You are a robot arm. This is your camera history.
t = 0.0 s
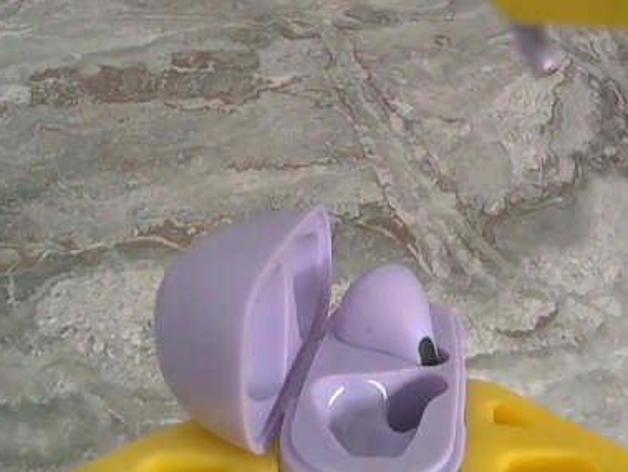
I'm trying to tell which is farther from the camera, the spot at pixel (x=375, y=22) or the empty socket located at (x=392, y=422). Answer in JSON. {"value": "spot at pixel (x=375, y=22)"}
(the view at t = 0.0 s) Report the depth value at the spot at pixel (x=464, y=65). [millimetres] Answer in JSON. {"value_mm": 420}
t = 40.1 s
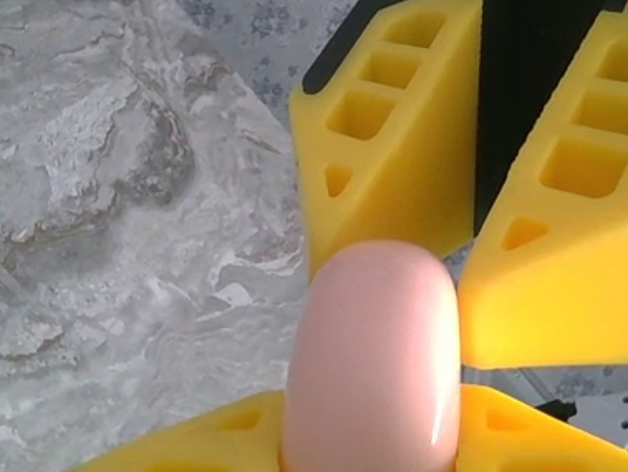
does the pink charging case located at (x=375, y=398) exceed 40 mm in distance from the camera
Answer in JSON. {"value": true}
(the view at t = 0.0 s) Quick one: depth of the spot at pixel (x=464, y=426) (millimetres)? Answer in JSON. {"value_mm": 78}
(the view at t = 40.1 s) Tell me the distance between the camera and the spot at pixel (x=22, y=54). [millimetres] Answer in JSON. {"value_mm": 460}
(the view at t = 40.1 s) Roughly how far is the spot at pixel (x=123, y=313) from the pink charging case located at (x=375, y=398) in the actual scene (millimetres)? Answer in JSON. {"value_mm": 372}
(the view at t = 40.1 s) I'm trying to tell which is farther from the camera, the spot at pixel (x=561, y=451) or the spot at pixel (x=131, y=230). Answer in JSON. {"value": "spot at pixel (x=131, y=230)"}
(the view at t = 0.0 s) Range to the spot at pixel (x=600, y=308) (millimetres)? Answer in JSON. {"value_mm": 324}
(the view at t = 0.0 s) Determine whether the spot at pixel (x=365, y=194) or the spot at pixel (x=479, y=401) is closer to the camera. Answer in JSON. {"value": "spot at pixel (x=479, y=401)"}
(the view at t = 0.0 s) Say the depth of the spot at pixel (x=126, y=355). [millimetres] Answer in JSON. {"value_mm": 245}
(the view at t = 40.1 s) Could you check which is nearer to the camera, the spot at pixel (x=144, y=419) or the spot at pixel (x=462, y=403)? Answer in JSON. {"value": "spot at pixel (x=462, y=403)"}
